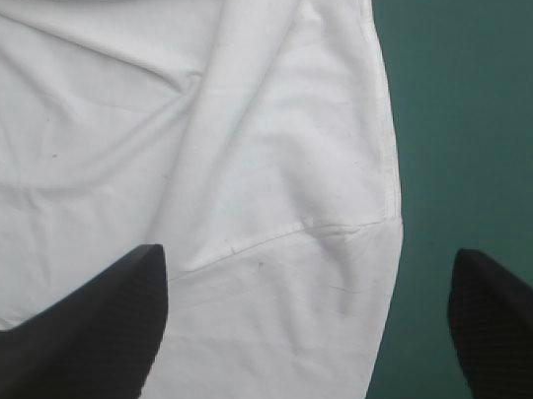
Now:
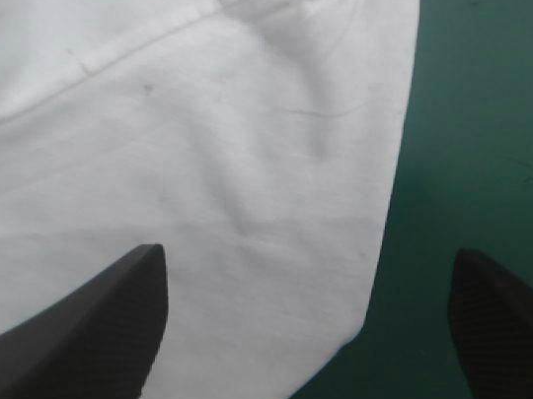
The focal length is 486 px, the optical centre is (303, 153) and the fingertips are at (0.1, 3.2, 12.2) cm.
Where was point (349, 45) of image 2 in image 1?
[366, 257]
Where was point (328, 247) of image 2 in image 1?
[343, 369]
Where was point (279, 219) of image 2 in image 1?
[318, 348]
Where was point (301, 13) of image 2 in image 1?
[344, 238]
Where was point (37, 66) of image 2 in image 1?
[210, 246]
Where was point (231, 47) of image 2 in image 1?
[305, 249]
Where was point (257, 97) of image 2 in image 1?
[314, 276]
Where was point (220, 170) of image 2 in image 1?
[290, 314]
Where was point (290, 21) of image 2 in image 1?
[338, 241]
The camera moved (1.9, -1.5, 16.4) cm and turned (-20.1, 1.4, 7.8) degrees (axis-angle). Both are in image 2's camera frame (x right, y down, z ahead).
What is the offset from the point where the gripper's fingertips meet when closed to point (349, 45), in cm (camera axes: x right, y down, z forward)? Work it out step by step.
Same point in image 1: (366, 257)
Lens distortion: small
Corrected for the turn = (366, 257) rotated by (20.1, -1.4, -7.8) degrees = (355, 76)
Shift in y = 76 - 45 = 31 px
Pixels from centre = 76 - 153 = -77 px
Depth = (focal length * move down - pixels from centre * move ahead) / shift = (486 * (-1.5) - (-77) * 16.4) / 31 = (-729 - (-1262.8)) / 31 = 533.8 / 31 = 17.2 cm
Right of the camera = (x - centre x) * depth / focal length = (349 - 303) * 17.2 / 486 = 1.6 cm
Down from the camera = (y - centre y) * depth / focal length = (45 - 153) * 17.2 / 486 = -3.8 cm
Offset = (right, down, depth) - fingertips = (1.6, -3.8, 17.2) - (0.1, 3.2, 12.2) = (1.5, -7.0, 5.0) cm
Between the fingers? no
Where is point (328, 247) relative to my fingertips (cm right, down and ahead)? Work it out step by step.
Same point in image 1: (343, 369)
Lens distortion: small
Corrected for the turn = (343, 369) rotated by (20.1, -1.4, -7.8) degrees = (344, 180)
Shift in y = 180 - 247 = -67 px
Pixels from centre = 180 - 153 = 27 px
Depth = (focal length * move down - pixels from centre * move ahead) / shift = (486 * (-1.5) - 27 * 16.4) / (-67) = (-729 - 442.8) / (-67) = -1171.8 / (-67) = 17.5 cm
Right of the camera = (x - centre x) * depth / focal length = (328 - 303) * 17.5 / 486 = 0.9 cm
Down from the camera = (y - centre y) * depth / focal length = (247 - 153) * 17.5 / 486 = 3.4 cm
Offset = (right, down, depth) - fingertips = (0.9, 3.4, 17.5) - (0.1, 3.2, 12.2) = (0.8, 0.2, 5.3) cm
Between the fingers? no
